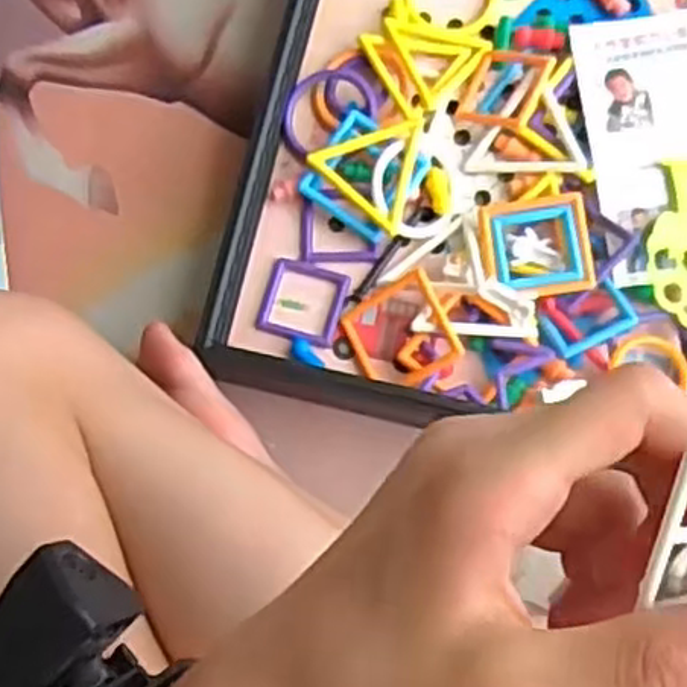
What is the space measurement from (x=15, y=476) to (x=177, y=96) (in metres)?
0.271

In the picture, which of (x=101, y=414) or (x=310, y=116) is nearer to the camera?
(x=101, y=414)

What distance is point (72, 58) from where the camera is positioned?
52.5cm

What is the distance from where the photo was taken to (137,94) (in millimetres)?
521

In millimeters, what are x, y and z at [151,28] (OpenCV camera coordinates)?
(-105, -167, 532)

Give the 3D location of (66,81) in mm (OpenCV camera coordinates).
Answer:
(-149, -138, 520)

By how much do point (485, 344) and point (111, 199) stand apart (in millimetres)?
206

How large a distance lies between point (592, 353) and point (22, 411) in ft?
0.904

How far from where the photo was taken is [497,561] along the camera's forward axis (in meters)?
0.203

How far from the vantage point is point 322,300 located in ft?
1.607

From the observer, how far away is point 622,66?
507 mm

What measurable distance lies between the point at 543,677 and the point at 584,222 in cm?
32.4

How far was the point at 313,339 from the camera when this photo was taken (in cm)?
48.3

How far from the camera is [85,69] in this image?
1.721 feet

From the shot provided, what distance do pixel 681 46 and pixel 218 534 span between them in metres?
0.339

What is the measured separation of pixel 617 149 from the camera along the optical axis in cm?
49.6

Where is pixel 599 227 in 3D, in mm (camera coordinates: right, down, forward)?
(121, -54, 490)

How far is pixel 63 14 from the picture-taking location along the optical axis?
53.1cm

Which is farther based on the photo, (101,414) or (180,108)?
(180,108)

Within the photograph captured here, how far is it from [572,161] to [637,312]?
0.080 meters
